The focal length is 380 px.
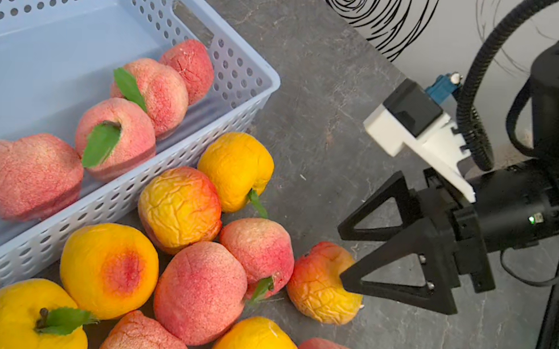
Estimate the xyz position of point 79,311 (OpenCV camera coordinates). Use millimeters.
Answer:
(-127, 81, 222)

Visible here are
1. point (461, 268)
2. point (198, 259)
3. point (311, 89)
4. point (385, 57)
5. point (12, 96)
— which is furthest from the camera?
point (385, 57)

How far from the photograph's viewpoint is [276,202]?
427 mm

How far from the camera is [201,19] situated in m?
0.421

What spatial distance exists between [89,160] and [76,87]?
0.149m

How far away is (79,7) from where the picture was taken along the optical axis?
439 millimetres

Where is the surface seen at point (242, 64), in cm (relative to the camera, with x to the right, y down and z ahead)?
(-4.2, -10.9, 41.7)

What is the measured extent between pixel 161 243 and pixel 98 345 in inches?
3.45

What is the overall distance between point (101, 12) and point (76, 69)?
0.101 metres

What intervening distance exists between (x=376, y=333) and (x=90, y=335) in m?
0.272

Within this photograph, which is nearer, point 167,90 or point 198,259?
point 198,259

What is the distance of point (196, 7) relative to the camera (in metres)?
0.420

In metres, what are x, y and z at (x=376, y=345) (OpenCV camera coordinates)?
(0.093, 0.160, 0.383)

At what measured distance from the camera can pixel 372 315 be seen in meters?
0.402

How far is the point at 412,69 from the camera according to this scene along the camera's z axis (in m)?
0.752

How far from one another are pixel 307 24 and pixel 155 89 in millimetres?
381

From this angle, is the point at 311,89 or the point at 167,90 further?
the point at 311,89

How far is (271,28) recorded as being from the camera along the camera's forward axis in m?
0.607

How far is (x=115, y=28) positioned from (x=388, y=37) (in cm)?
49.7

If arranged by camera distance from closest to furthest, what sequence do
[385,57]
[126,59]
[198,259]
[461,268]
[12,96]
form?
[198,259] < [461,268] < [12,96] < [126,59] < [385,57]

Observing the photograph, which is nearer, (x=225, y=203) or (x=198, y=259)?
(x=198, y=259)

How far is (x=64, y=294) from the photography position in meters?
0.238

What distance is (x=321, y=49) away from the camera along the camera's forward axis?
63.4 cm
